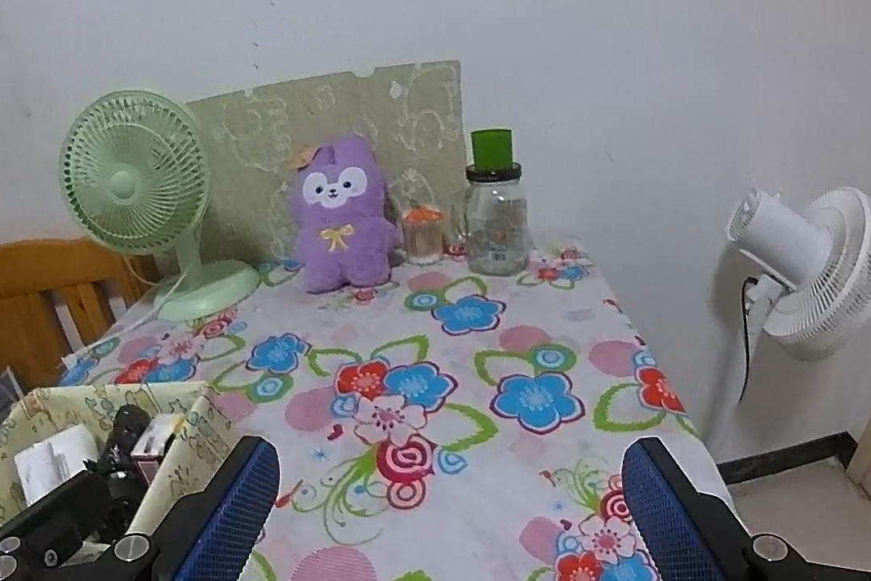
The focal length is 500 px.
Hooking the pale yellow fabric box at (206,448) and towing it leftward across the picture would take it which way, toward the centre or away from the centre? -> away from the centre
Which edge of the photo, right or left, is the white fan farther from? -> left
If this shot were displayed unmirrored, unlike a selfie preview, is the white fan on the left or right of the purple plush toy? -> right
